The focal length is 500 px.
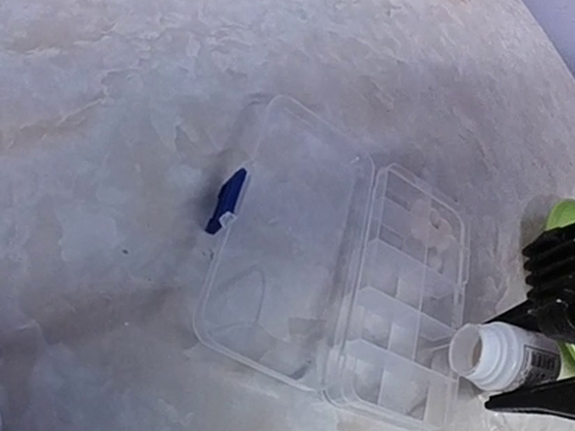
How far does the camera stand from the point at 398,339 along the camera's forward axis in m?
0.237

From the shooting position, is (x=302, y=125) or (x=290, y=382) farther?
(x=302, y=125)

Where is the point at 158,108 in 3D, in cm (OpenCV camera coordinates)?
(-6.0, -5.1, 22.5)

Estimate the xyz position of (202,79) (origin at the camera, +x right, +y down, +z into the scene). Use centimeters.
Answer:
(-4.3, -7.0, 24.5)

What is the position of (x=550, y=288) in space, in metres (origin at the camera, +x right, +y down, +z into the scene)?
(0.078, 0.020, 0.132)

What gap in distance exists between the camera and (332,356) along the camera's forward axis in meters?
0.215

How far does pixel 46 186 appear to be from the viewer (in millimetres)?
184

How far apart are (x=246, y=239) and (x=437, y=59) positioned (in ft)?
0.795

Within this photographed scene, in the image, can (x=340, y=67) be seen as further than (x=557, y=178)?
No

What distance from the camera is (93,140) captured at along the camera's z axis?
202 millimetres

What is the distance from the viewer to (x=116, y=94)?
21.7 centimetres

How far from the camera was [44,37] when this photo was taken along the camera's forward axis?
211mm

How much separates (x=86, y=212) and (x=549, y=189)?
357mm

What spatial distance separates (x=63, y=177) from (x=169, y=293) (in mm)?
65

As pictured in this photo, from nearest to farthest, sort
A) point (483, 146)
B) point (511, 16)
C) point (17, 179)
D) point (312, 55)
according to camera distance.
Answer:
1. point (17, 179)
2. point (312, 55)
3. point (483, 146)
4. point (511, 16)

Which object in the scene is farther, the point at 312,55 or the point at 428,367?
the point at 312,55

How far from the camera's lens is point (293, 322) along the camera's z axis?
212 millimetres

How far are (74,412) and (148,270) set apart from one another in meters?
0.063

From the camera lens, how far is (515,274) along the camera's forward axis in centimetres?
30.7

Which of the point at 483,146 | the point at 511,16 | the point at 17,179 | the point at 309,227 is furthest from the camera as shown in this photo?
the point at 511,16

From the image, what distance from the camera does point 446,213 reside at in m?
0.294

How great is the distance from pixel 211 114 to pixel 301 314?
105 millimetres

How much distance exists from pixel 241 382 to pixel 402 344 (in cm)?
8.9
